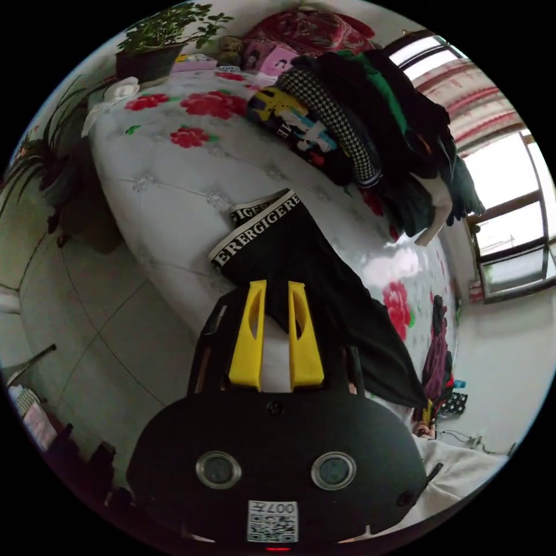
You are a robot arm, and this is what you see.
<question>How far does the point at (254, 243) lie from the point of view of this shot? (Unit: inches) A rough figure will do.</question>
<answer>10</answer>
<question>Distance of the point at (158, 251) relative to the white flowered bed @ (173, 173)? (Unit: inches) A rough figure will do.</question>
<answer>6</answer>
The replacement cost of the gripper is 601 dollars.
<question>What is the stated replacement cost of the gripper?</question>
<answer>601 dollars</answer>
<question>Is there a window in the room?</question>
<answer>Yes, there is a window on the right side.</answer>
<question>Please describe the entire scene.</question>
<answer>A black gripper with two yellow jaws extends toward a dark garment with a lettered waistband, which lies on a white surface decorated with red flowers. A heap of folded clothing rests farther back, and potted plants stand on the left side. A window lets in daylight on the right, and a pale tiled floor is visible on the left.</answer>
<question>how far apart the point at (353, 247) and the point at (176, 226)
(Unit: inches) A rough figure will do.</question>
<answer>16</answer>
<question>Okay, how far behind the white flowered bed @ (173, 173) does the point at (353, 247) sit? (Unit: inches) A rough figure will do.</question>
<answer>7</answer>
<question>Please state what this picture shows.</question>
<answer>The picture is a fisheye view of a gripper with yellow jaws in front of a pair of black pants laid on a flower-patterned surface, with a pile of clothes behind them.</answer>
